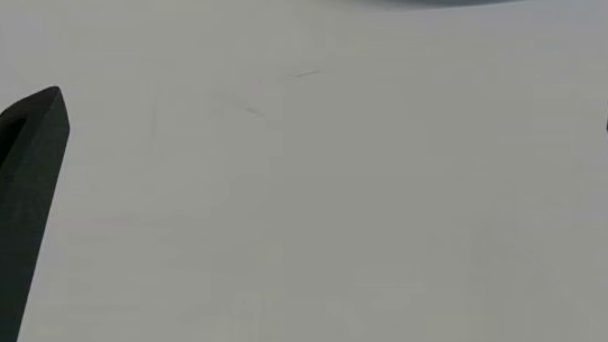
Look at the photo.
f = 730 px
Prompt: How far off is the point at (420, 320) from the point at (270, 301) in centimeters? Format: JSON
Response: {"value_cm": 4.9}

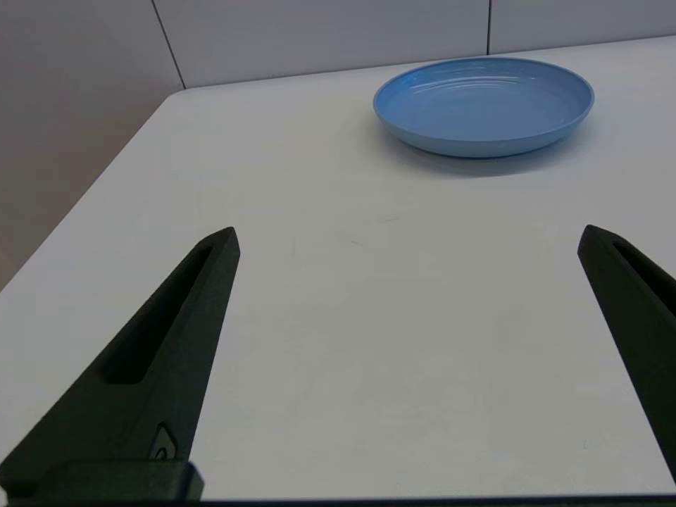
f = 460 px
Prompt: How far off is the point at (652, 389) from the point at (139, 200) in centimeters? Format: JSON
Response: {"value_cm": 40.8}

